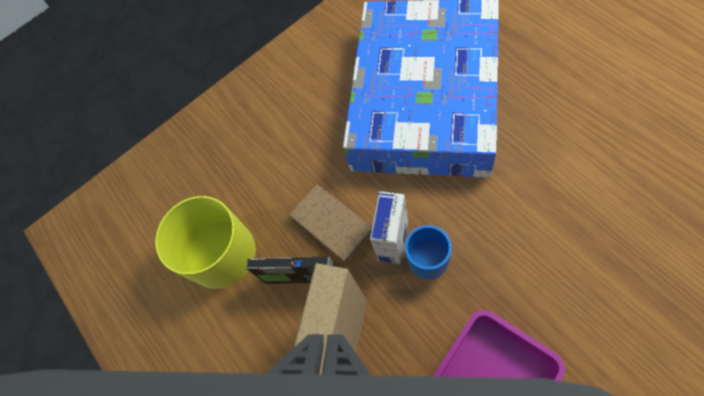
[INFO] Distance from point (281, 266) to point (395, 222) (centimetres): 8
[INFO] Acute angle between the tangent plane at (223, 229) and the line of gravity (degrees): 90
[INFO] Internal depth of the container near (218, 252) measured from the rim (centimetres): 5
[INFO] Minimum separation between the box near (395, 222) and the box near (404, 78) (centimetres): 4
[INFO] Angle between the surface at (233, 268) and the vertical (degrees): 1
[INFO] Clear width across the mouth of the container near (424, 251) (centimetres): 3
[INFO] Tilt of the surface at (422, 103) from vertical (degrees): 90
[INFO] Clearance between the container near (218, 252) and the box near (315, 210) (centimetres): 3
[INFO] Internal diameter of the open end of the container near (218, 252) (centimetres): 6
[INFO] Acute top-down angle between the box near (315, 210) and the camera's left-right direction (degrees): 42
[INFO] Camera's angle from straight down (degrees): 25
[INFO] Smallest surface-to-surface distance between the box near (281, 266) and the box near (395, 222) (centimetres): 3
